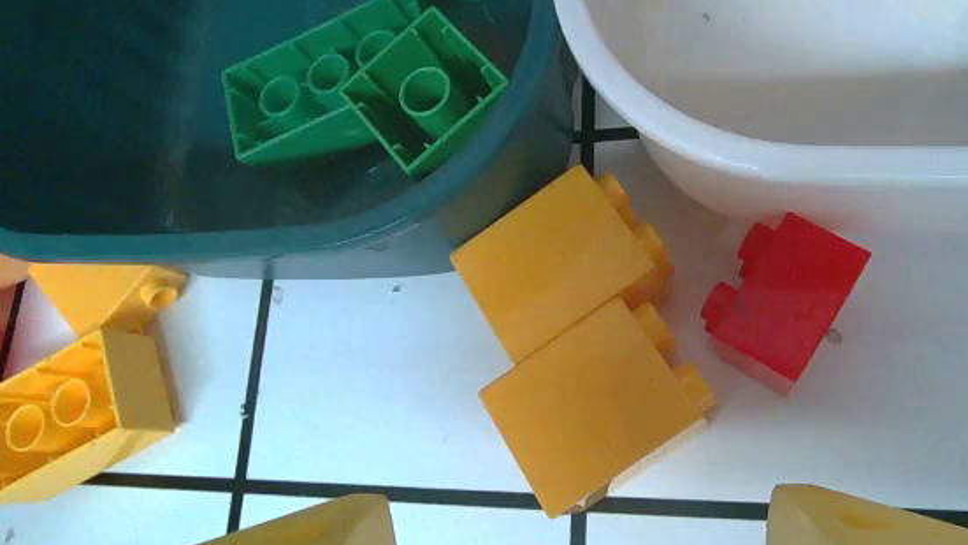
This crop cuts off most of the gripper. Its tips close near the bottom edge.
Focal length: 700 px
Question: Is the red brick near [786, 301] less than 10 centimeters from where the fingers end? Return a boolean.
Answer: true

